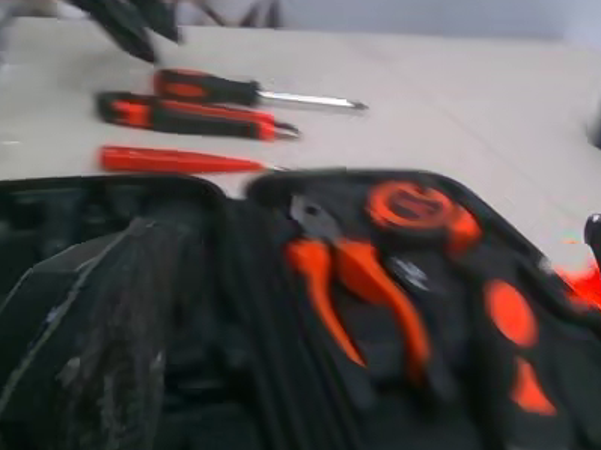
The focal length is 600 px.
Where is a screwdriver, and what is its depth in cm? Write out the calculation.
Position in the image: (184, 85)
Edge pixels: (153, 81), (362, 103)
Size in pixels = sqrt((362 - 153)^2 + (103 - 81)^2) = 210 px
True size: about 18.3 cm
Distance from the camera = focal length * true size / size in pixels = 600 * 18.3 / 210 = 52.3 cm
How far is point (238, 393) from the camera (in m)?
0.223
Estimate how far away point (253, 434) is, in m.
0.209
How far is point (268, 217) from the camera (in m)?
0.322
